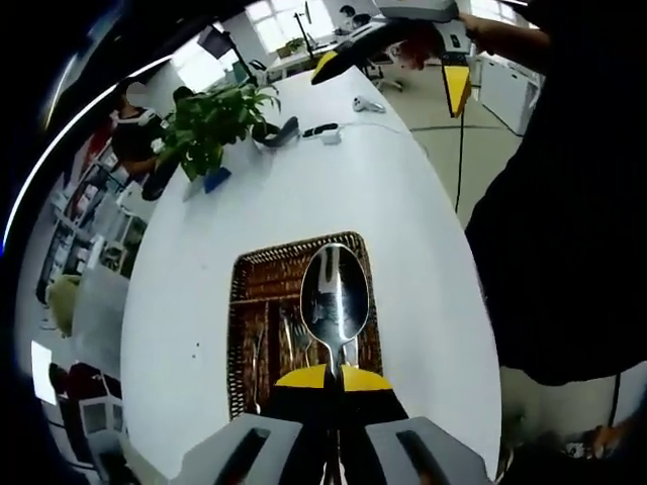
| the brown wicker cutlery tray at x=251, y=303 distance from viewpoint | 14.0 inches. |
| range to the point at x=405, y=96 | 72.8 inches. |
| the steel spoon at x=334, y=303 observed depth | 4.8 inches. |
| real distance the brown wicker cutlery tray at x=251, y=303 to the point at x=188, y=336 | 9.5 inches. |
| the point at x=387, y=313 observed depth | 12.9 inches. |
